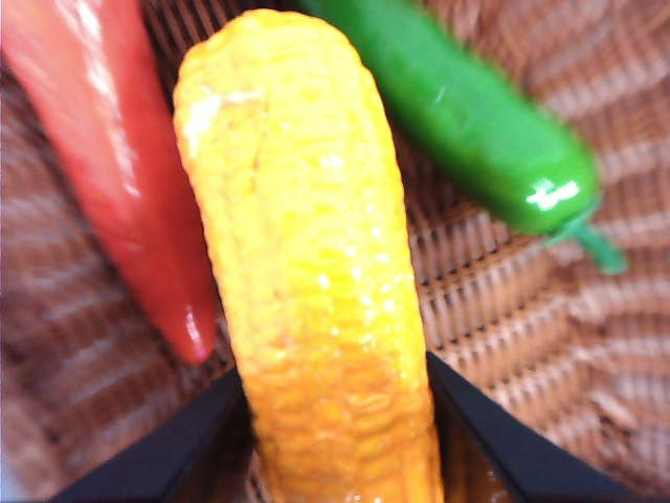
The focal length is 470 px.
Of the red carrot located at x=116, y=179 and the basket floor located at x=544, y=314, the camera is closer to the red carrot.
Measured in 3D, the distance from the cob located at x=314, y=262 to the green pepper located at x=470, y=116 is 3.1 inches.
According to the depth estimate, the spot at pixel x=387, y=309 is 3.3 inches from the camera.
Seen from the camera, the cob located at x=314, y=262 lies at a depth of 3.2 inches.
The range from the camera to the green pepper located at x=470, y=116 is 5.3 inches.
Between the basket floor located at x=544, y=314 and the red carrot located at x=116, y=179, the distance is 5.8 inches.
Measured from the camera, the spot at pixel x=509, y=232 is 6.7 inches away.
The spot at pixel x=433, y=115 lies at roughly 5.5 inches from the camera.
